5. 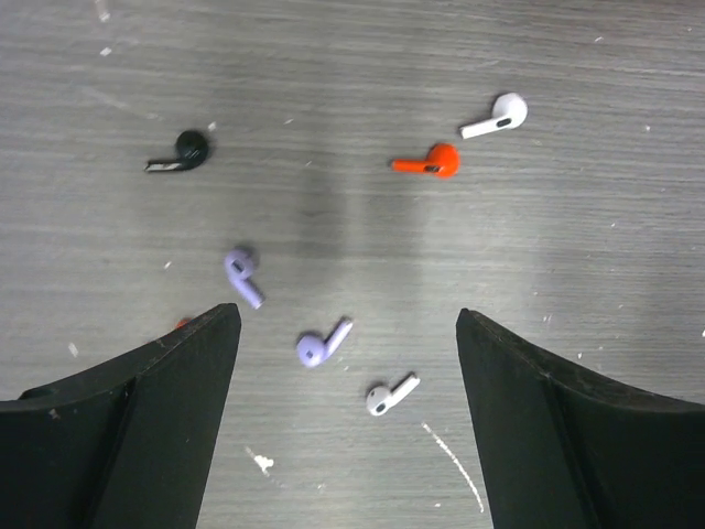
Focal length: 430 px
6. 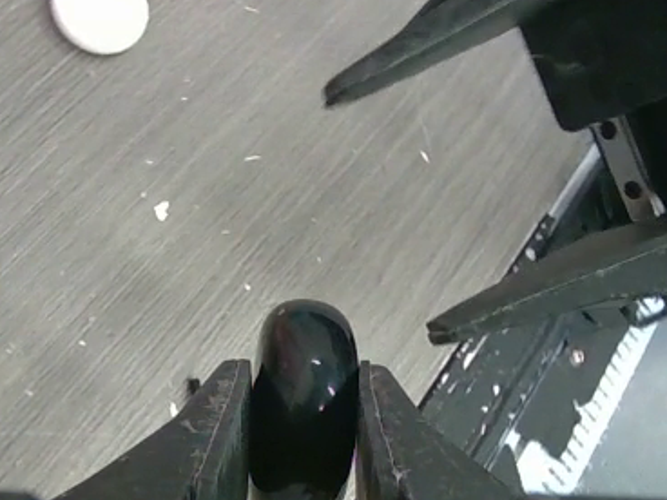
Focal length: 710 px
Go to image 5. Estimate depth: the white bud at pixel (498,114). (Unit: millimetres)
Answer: 212 mm.
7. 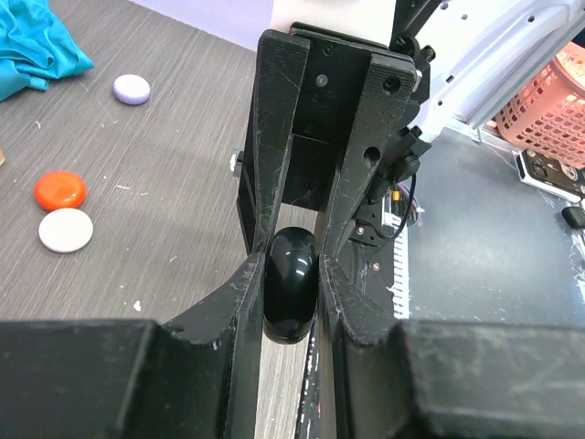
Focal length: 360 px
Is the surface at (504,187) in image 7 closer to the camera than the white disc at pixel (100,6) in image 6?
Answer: No.
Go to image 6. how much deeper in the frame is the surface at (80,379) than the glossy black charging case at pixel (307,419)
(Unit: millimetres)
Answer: 213 mm.
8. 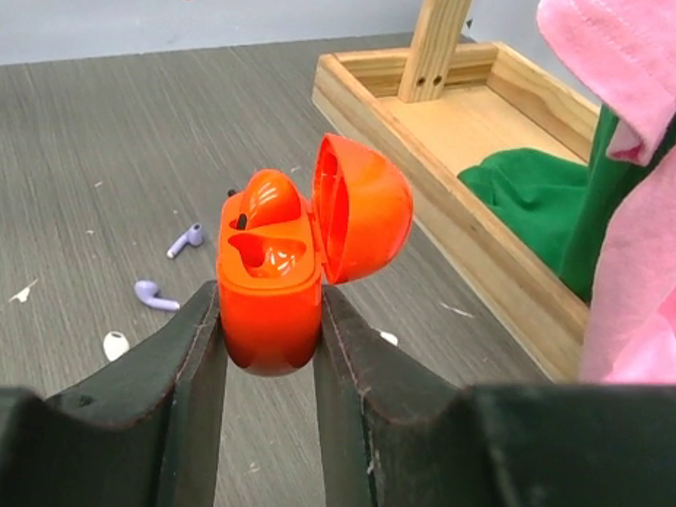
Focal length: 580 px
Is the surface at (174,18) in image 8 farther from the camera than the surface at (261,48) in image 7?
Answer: Yes.
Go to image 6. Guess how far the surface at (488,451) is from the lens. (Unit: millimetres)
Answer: 449 mm.
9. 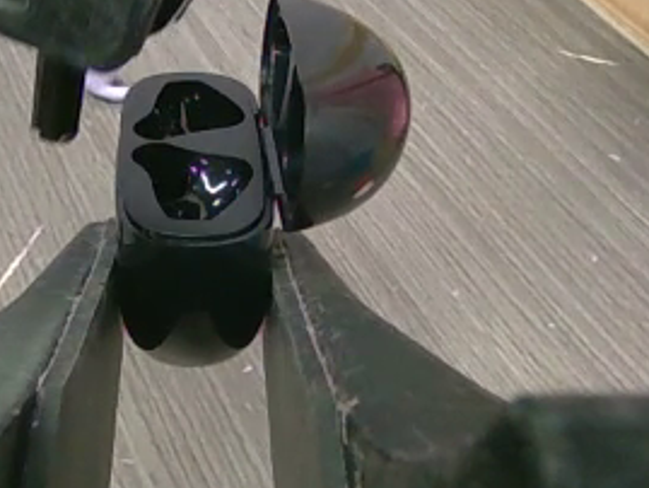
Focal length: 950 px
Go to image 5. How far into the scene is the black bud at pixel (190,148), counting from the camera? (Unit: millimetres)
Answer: 200 mm.
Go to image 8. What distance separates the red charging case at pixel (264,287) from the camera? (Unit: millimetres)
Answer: 104 mm.
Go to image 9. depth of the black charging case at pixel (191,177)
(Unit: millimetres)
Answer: 126 mm.
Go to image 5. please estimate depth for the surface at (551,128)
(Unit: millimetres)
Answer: 221 mm.
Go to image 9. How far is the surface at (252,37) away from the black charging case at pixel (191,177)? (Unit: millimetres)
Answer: 319 mm.
